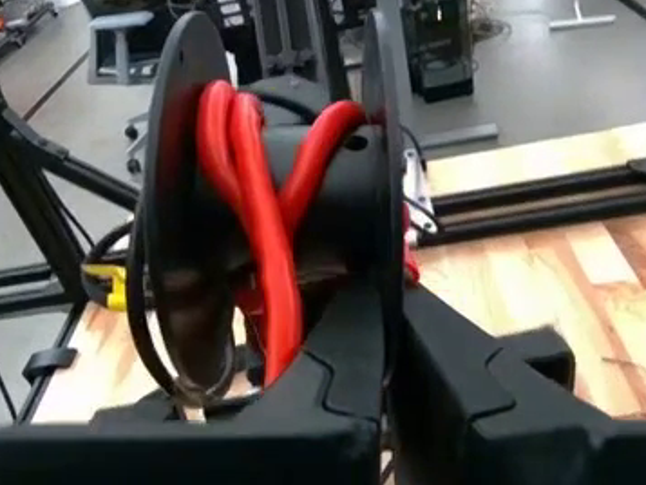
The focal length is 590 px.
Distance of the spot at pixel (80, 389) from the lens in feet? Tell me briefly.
Estimated at 2.1 ft.

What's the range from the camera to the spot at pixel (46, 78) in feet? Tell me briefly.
Around 14.1 ft.

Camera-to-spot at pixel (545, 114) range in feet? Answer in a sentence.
It's roughly 7.9 ft from the lens.

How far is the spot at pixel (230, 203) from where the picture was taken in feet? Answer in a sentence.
It's about 0.4 ft away.

